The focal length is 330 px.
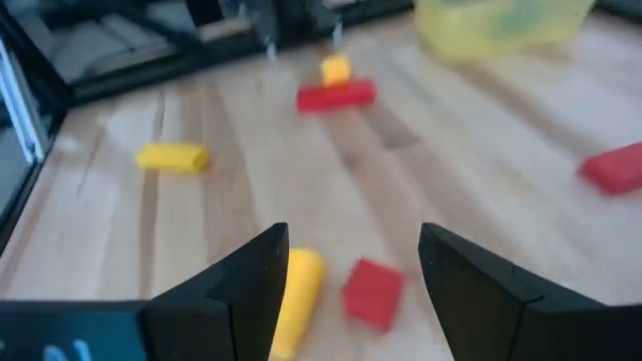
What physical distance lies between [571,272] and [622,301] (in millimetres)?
27

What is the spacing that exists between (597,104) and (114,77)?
61.0 cm

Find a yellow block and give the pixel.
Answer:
[292,293]

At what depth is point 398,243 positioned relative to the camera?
0.242 metres

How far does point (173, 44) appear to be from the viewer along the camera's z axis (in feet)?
1.598

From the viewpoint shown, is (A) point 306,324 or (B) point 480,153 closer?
(A) point 306,324

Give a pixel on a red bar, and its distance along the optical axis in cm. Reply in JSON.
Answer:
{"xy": [336, 95], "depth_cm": 36.9}

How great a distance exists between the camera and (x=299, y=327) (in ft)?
0.646

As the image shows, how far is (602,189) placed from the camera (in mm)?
246

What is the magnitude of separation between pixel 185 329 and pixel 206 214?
266 millimetres

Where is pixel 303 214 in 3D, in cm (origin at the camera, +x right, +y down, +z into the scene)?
(-1.8, 2.6, 27.6)

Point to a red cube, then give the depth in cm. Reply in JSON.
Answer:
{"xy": [373, 291], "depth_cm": 19.0}

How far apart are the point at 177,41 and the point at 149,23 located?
0.133 ft

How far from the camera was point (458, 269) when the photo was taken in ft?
0.264

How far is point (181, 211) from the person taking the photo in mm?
303

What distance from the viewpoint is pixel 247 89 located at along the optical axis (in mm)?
443

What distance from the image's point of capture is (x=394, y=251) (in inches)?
9.40

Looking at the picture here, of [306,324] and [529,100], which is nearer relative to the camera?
[306,324]

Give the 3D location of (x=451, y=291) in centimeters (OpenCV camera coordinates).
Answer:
(3.3, 2.8, 8.4)

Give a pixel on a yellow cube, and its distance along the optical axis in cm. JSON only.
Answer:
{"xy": [336, 69], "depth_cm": 38.2}

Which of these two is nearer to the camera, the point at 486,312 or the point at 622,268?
the point at 486,312
